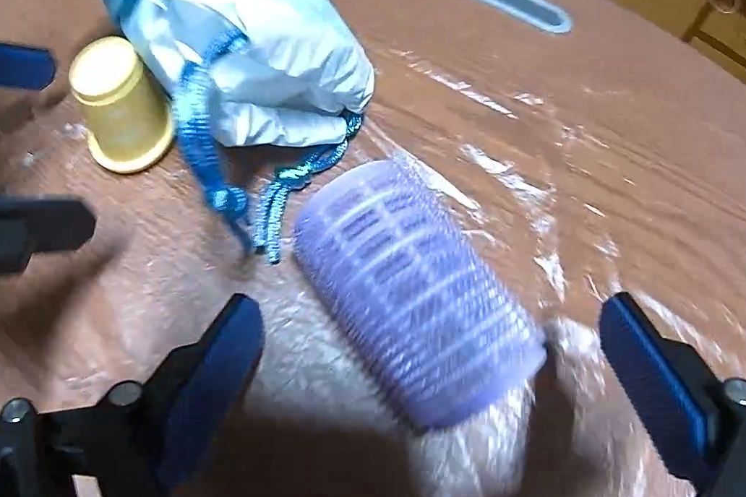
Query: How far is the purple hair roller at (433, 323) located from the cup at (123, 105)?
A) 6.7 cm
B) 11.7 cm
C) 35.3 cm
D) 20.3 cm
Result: B
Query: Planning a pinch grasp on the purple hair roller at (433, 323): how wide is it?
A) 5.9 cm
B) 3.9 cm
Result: B
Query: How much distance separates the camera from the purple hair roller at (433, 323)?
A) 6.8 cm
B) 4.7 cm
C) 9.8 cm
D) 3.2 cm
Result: C
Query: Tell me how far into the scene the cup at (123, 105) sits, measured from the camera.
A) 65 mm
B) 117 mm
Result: B
